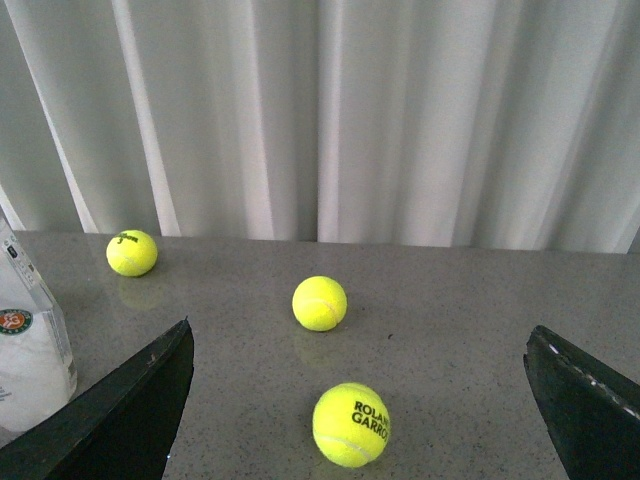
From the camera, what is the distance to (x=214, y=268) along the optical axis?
0.628m

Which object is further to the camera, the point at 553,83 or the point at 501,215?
the point at 501,215

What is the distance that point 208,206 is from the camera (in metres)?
0.707

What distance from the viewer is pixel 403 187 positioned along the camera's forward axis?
26.51 inches

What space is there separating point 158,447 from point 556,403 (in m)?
0.087

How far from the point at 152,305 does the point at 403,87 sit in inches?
18.75

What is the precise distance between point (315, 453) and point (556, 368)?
0.323 meters

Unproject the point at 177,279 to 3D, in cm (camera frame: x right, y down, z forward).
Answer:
(-21.5, 5.2, 59.9)

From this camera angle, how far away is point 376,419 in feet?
1.078

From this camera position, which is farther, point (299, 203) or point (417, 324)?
point (299, 203)

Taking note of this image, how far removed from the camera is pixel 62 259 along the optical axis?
0.644 meters

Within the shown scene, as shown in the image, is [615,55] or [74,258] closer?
[615,55]

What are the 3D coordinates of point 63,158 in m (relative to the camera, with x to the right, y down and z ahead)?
(-0.404, -0.136, 0.620)

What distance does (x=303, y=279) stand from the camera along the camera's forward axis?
606mm

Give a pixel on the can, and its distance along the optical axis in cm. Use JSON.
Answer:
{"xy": [29, 339], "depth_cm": 33.6}

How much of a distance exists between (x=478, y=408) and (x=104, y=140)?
2.148 ft

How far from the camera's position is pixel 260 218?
693 mm

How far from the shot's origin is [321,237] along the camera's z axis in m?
0.710
